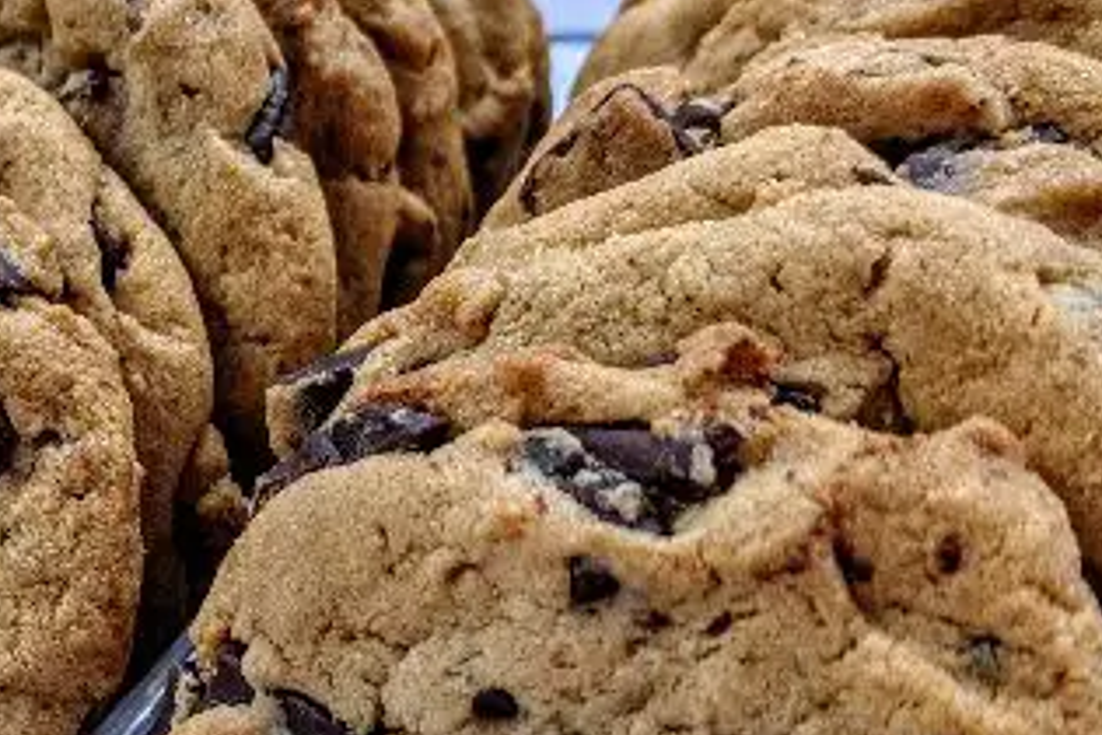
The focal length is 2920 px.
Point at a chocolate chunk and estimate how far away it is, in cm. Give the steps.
Position in the image: (634, 470)
Opposite edges: (523, 463), (736, 474)
Size in pixels = √((736 - 523)² + (474 - 463)²) = 213 px
Actual size ≈ 1.6 cm
Depth = focal length · actual size / size in pixels = 2920 · 1.6 / 213 = 21.9 cm
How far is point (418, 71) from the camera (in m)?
0.29
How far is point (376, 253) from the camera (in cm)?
27.9
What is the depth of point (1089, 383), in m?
0.21
